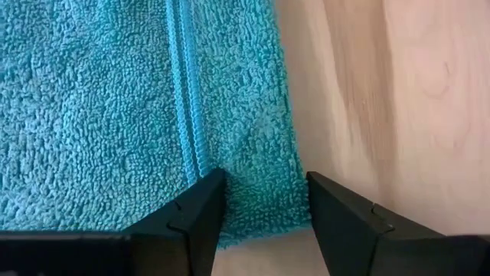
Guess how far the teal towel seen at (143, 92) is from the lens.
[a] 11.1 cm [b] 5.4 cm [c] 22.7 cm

[a]

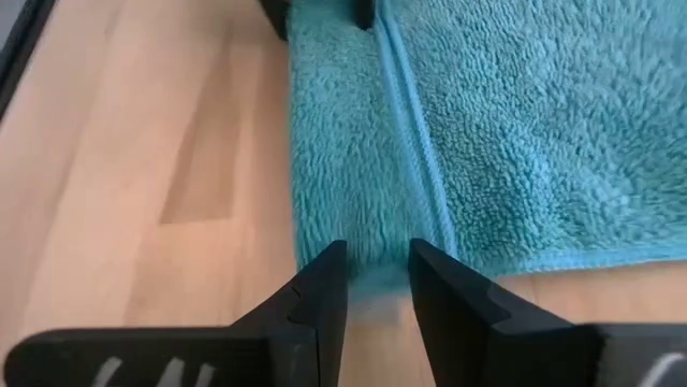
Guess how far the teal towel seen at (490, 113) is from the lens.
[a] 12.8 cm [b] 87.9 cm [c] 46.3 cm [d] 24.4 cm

[a]

